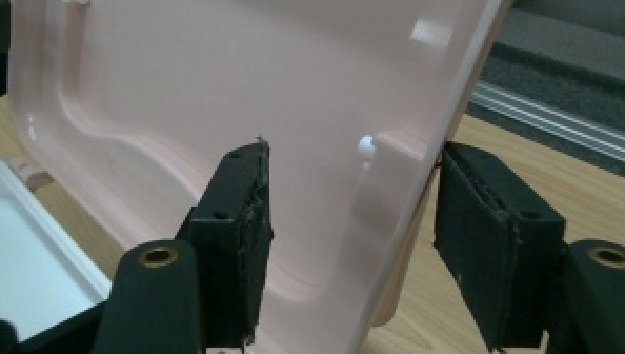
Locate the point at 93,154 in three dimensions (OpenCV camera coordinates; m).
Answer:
(-0.106, -0.011, 0.222)

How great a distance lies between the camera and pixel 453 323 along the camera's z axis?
0.276 meters

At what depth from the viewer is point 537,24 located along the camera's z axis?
4.662 feet

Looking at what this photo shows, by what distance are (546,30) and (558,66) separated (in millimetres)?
183

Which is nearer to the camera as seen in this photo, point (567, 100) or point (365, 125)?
point (365, 125)

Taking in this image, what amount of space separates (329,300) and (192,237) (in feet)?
0.260

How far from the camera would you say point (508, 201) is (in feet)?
0.244

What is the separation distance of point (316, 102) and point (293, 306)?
0.221ft

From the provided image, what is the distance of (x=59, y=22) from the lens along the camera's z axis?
21.3 centimetres

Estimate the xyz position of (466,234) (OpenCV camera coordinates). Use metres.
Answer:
(0.028, 0.011, 0.085)

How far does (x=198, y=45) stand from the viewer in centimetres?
18.2

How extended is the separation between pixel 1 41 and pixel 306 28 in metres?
0.139

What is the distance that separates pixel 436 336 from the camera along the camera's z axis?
273 mm

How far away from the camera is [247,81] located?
0.554ft

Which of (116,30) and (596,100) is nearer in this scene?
(116,30)

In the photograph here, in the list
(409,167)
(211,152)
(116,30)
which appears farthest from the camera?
(116,30)

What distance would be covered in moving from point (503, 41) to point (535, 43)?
0.091 m

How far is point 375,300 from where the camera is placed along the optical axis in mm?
121

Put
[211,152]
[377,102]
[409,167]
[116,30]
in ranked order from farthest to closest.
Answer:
[116,30]
[211,152]
[377,102]
[409,167]

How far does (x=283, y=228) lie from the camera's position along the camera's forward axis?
0.163 m

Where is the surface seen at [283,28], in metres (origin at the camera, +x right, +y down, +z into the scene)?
(-0.010, -0.052, 0.156)

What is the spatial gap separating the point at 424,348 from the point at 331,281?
15.3 centimetres
